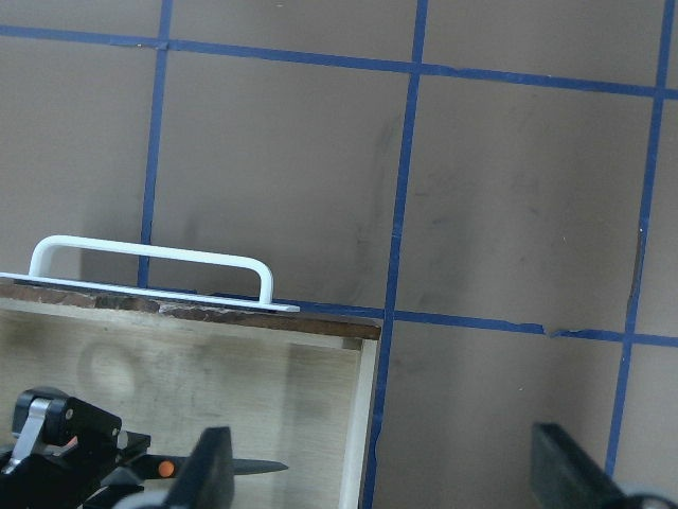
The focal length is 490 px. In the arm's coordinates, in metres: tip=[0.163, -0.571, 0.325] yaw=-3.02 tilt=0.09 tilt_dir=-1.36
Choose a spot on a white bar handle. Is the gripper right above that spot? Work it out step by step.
White bar handle: at (40, 260)
Spot straight below the gripper: (362, 341)
Gap right in the picture ≈ -0.222 m
Gap up in the picture ≈ 0.058 m
Picture right, in the arm's axes = (cos(yaw), sin(yaw)) = (cos(-3.02), sin(-3.02)) = (-0.993, -0.121)
Picture up, in the arm's axes = (-sin(yaw), cos(yaw)) = (0.121, -0.993)
Move = gap right × picture right + gap up × picture up = -0.222 × (-0.993, -0.121) + 0.058 × (0.121, -0.993) = (0.227, -0.031) m
New position = tip + move = (0.163, -0.571) + (0.227, -0.031) = (0.390, -0.602) m
Length of the move = √(0.227² + (-0.031)²) = 0.229 m
Lined up (within 0.02 m)? 0.229 ≥ 0.02, so no
